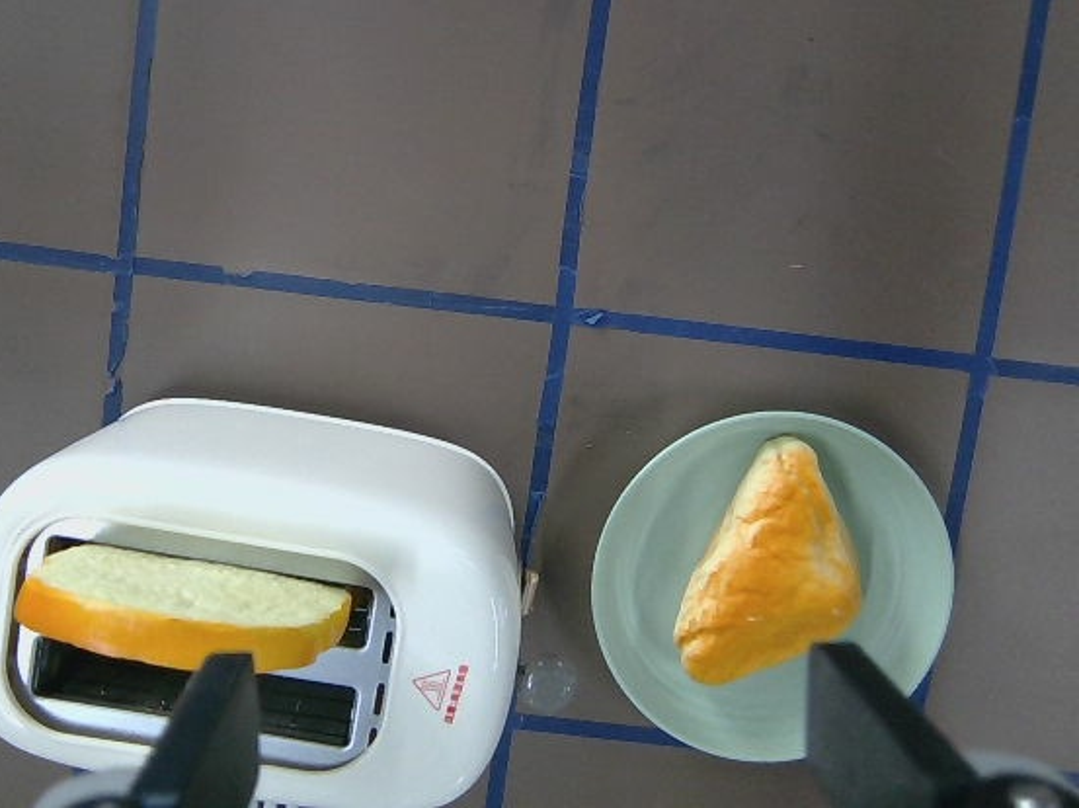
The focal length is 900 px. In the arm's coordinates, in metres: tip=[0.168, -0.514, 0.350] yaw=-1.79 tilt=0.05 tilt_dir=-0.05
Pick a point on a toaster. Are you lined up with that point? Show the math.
Toaster: at (240, 477)
Spot straight below the gripper: (488, 417)
Gap right in the picture ≈ -0.104 m
Gap up in the picture ≈ -0.005 m
Picture right, in the arm's axes = (cos(yaw), sin(yaw)) = (cos(-1.79), sin(-1.79)) = (-0.217, -0.976)
Picture up, in the arm's axes = (-sin(yaw), cos(yaw)) = (0.976, -0.217)
Move = gap right * picture right + gap up * picture up = -0.104 * (-0.217, -0.976) + (-0.005) * (0.976, -0.217) = (0.018, 0.103) m
Target = tip + move = (0.168, -0.514) + (0.018, 0.103) = (0.186, -0.411) m
Distance to move = sqrt(0.018^2 + 0.103^2) = 0.105 m
Lined up (within 0.02 m)? 0.105 >= 0.02, so no
